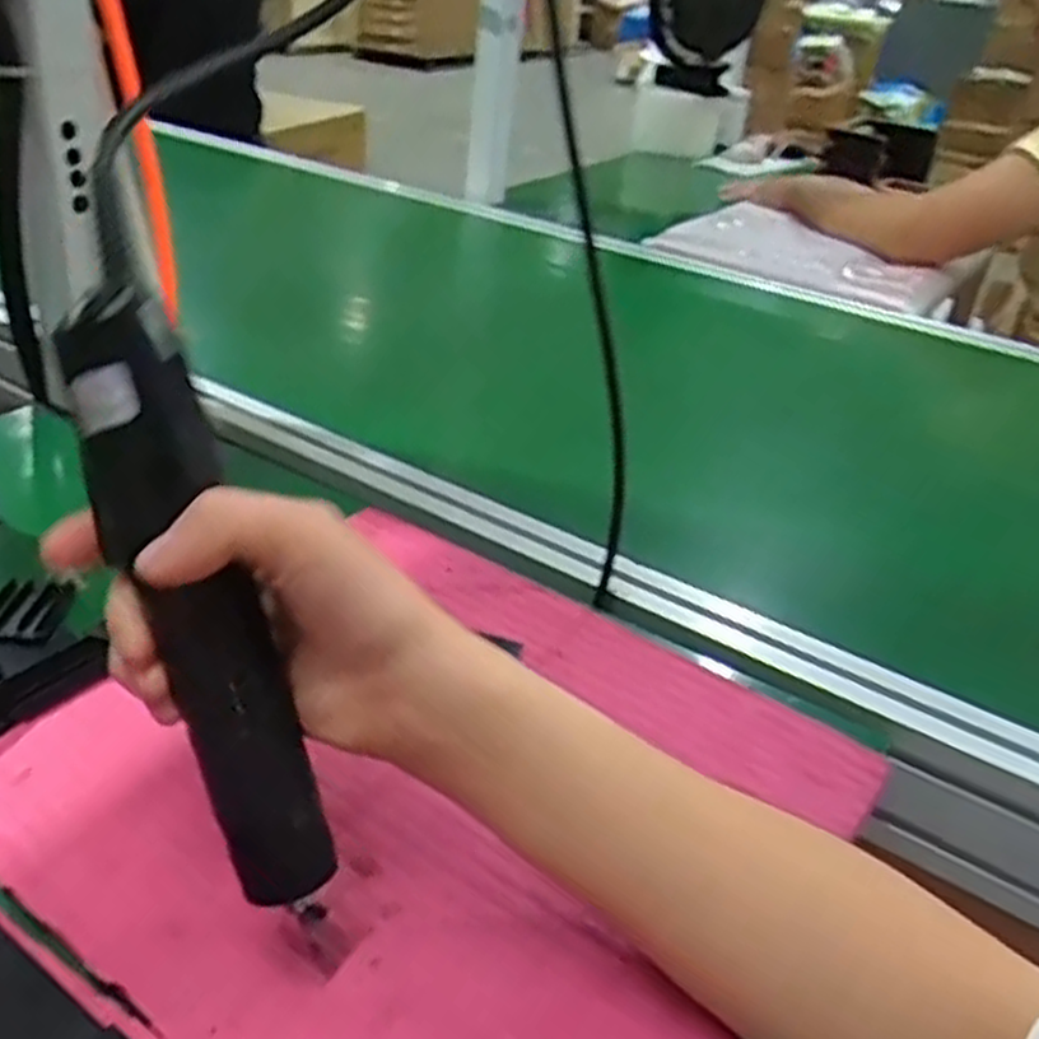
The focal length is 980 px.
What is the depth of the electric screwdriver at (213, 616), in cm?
31.5
